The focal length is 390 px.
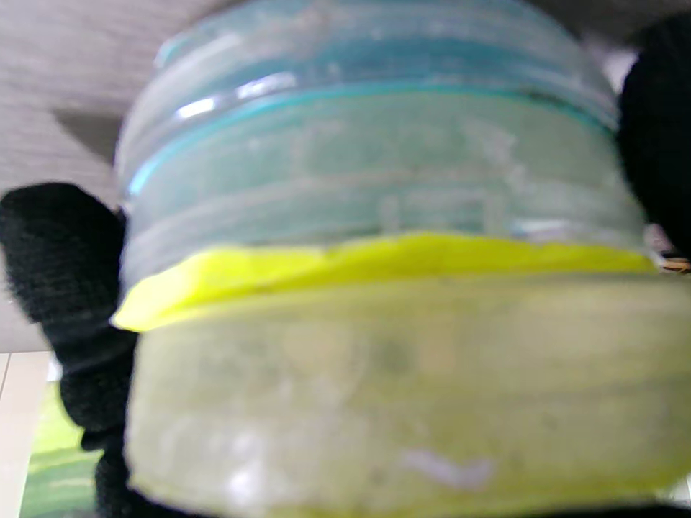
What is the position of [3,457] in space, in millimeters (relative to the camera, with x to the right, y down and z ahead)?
(-384, 223, 460)

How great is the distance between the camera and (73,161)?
78 millimetres

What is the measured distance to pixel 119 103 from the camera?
0.062 m

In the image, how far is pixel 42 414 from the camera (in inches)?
19.14

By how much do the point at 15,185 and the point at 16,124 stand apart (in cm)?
2.6

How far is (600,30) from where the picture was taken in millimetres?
52

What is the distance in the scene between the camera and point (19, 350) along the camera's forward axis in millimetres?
465

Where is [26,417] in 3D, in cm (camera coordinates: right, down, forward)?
(-37.4, 18.7, 48.2)

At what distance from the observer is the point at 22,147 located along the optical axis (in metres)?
0.072

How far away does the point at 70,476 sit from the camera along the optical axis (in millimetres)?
465

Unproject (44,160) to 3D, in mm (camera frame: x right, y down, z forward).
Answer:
(-56, -19, 77)

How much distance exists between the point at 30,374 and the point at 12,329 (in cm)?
26.9

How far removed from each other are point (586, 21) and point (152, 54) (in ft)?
0.192

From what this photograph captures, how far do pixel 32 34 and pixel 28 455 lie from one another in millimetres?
583

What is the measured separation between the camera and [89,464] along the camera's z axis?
47.4 centimetres

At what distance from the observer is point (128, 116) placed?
0.065 meters
